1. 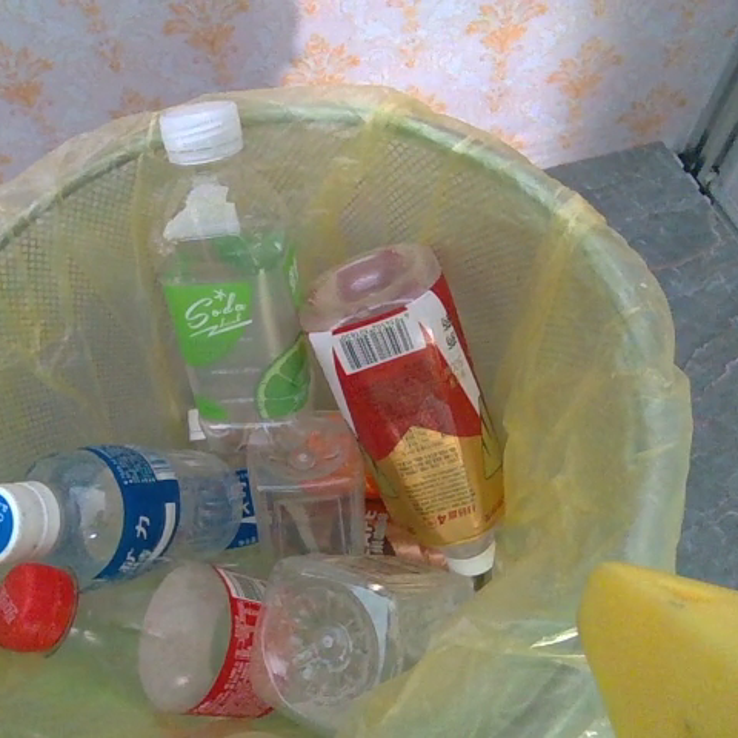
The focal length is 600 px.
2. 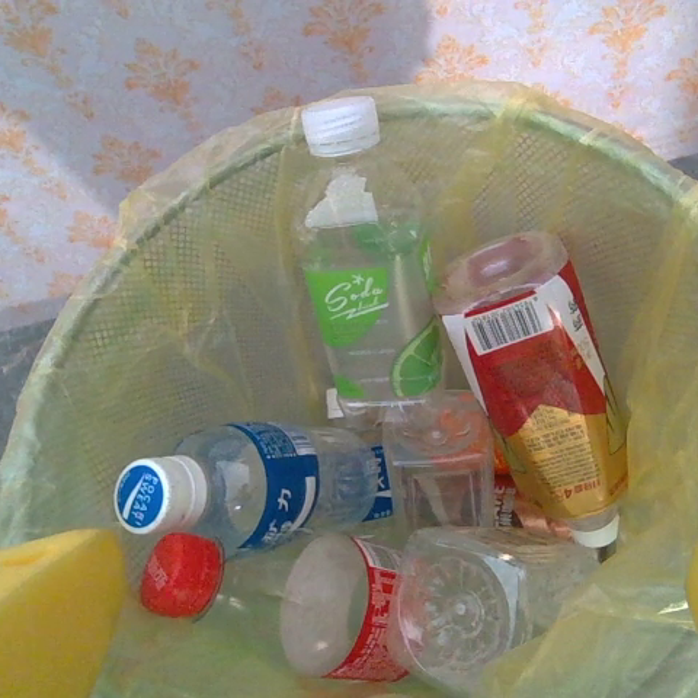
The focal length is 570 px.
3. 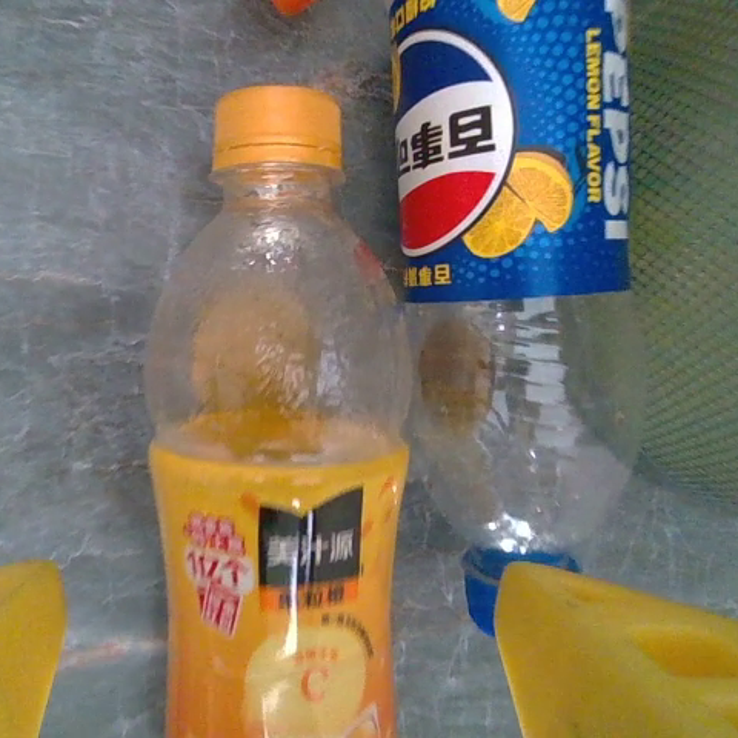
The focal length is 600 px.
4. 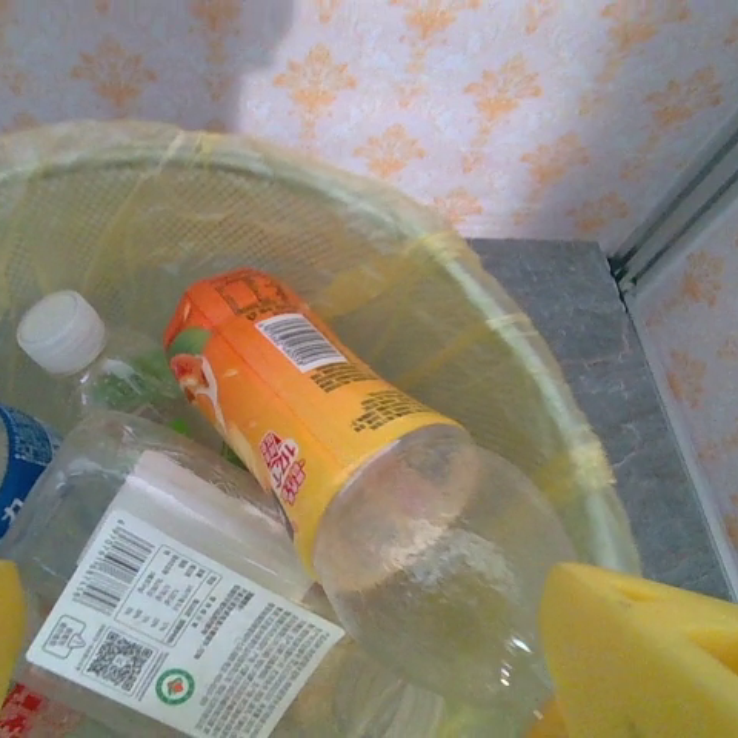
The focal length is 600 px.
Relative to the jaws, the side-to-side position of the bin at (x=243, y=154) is 1.4 cm left.
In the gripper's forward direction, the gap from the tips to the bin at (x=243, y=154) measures 16.1 cm.
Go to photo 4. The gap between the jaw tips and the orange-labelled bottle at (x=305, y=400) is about 9.2 cm.
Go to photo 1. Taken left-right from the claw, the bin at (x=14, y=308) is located 11.7 cm left.
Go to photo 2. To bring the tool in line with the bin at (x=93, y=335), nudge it left.
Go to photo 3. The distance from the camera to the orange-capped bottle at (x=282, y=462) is 12.1 cm.
